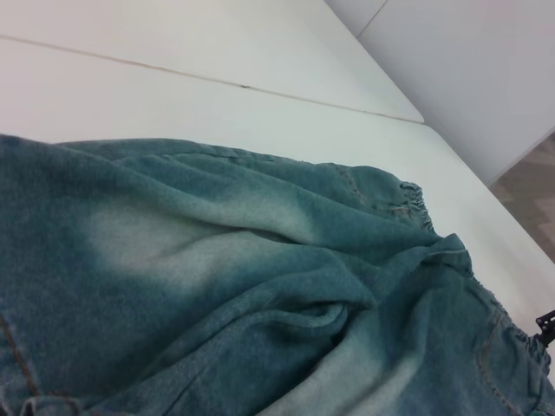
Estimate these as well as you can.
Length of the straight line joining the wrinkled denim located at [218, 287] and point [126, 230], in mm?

I get 64 mm.

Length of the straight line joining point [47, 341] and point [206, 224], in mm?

I get 136 mm.

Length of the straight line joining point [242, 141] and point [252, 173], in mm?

I get 89 mm.

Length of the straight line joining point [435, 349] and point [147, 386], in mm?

I get 257 mm.

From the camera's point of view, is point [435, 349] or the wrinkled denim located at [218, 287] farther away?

Farther: point [435, 349]

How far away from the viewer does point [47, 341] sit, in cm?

Its depth is about 24.3 cm.

